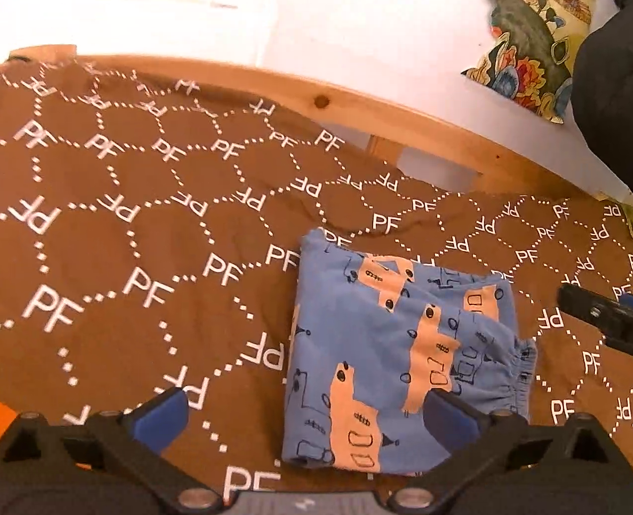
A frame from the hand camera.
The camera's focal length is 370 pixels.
> For this image, determine the depth of the spot at pixel (29, 179). I need it in inches.
The camera is 8.0 inches from the spot at pixel (29, 179).
> For this image, determine the depth of the pants located at (401, 359). I need it in inches.
The camera is 10.1 inches from the pants located at (401, 359).
> For this image, determine the depth of the wooden rail located at (352, 116). I need it in inches.
The camera is 18.7 inches from the wooden rail located at (352, 116).
> For this image, determine the depth of the brown bedspread located at (103, 255). I need it in inches.
The camera is 8.8 inches from the brown bedspread located at (103, 255).
> For this image, determine the depth of the spot at pixel (404, 209). I need it in inches.
The camera is 17.2 inches from the spot at pixel (404, 209).
> For this image, determine the depth of the spot at pixel (416, 397). I need it in inches.
The camera is 9.5 inches from the spot at pixel (416, 397).
> nearer the camera? the spot at pixel (235, 44) or the spot at pixel (571, 351)
The spot at pixel (571, 351) is the nearer one.
